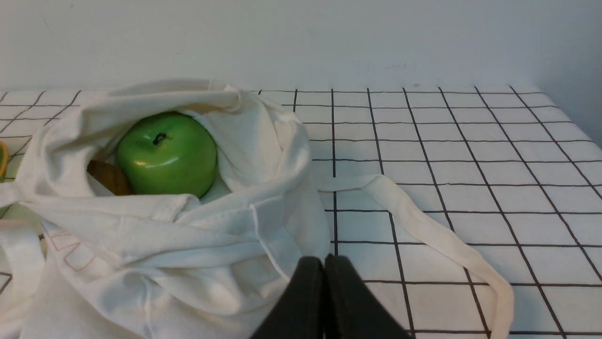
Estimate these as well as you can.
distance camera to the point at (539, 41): 0.545 metres
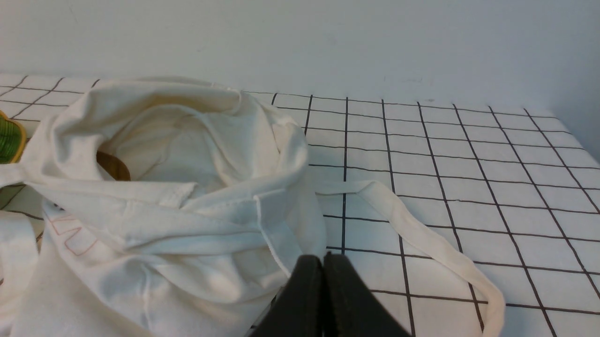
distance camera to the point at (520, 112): 0.580 metres
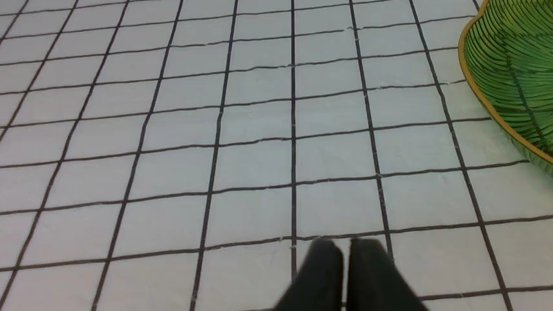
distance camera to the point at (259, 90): 0.391 metres
